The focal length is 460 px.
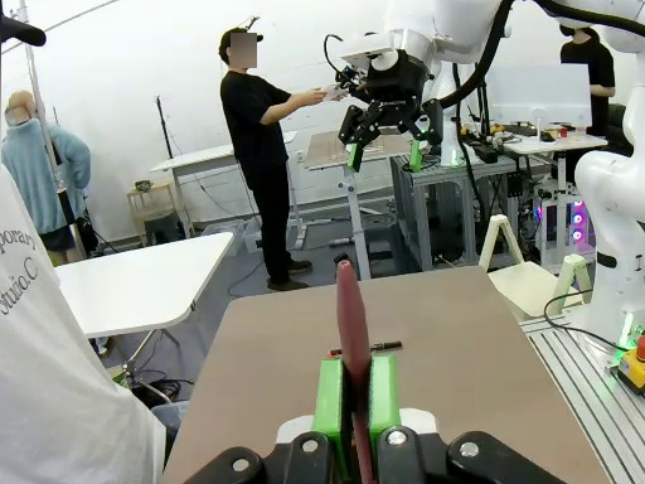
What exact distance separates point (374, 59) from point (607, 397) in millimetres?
727

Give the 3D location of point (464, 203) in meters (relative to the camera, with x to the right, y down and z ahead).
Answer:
(0.792, -0.222, 2.480)

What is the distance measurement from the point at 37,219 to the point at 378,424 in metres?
2.866

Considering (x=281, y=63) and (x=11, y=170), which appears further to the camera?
(x=281, y=63)

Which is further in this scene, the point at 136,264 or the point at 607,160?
the point at 136,264

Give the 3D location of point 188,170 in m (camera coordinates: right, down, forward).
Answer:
(-1.108, -0.591, 3.643)

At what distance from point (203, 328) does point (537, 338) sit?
2.269 meters

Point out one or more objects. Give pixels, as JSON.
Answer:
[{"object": "pen", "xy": [391, 345]}]

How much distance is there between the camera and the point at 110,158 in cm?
445.9

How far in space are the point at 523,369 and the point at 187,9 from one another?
439.6 cm

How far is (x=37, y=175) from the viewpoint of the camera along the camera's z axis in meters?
2.288

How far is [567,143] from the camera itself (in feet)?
7.672

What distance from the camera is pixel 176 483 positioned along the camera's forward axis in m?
0.570

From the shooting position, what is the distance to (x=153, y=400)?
2.068m

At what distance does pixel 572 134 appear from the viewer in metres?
2.486

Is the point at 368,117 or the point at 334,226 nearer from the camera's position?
the point at 368,117

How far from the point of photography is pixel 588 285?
3.524 feet

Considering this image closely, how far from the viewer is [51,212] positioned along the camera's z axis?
2.395 m
